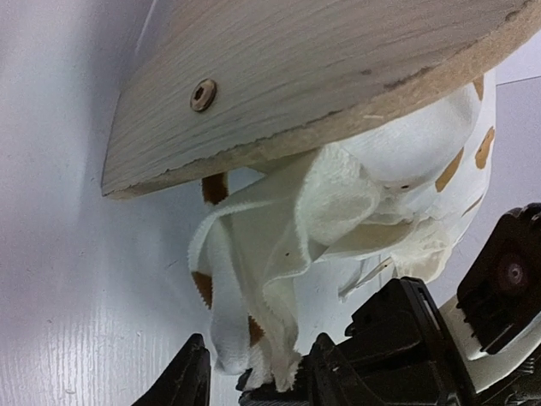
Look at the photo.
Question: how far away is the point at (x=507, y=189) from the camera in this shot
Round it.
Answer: 65 centimeters

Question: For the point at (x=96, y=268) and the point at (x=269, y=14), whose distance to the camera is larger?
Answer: the point at (x=96, y=268)

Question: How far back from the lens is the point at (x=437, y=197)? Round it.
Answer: 17 centimeters

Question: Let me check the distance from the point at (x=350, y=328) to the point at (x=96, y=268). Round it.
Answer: 16 centimeters

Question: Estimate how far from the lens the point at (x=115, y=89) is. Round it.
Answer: 16 centimeters

